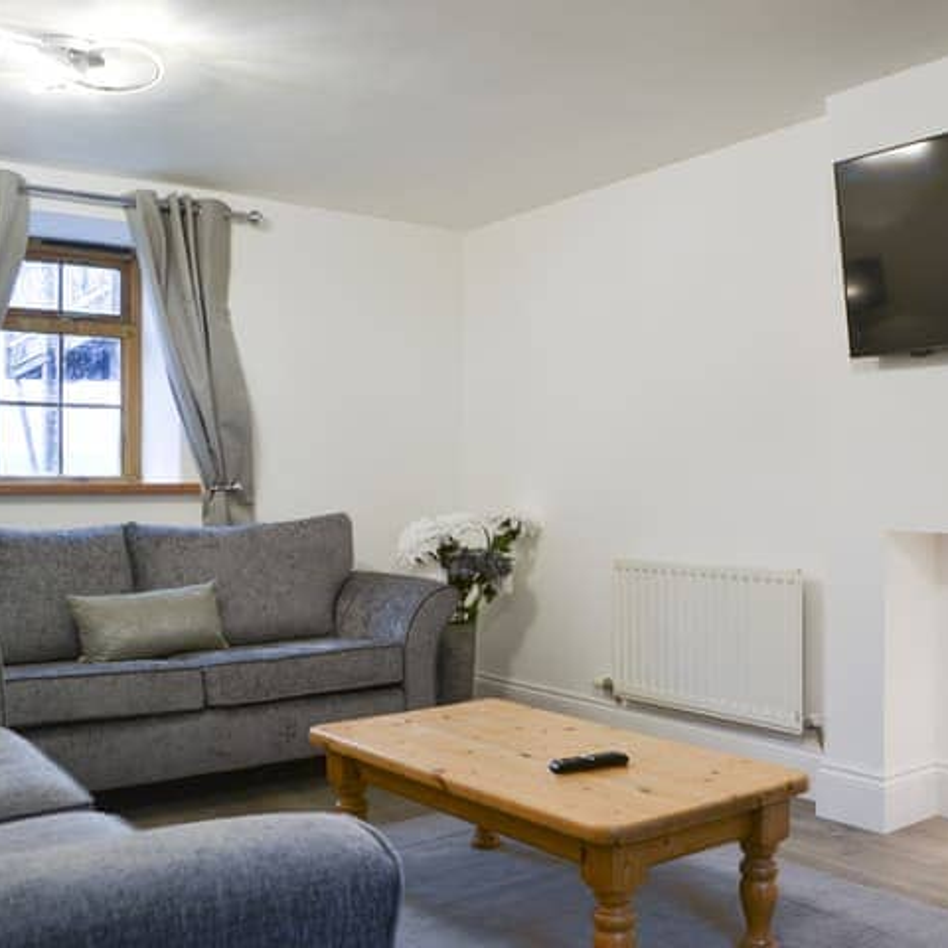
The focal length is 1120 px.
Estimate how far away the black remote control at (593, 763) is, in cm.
253.5
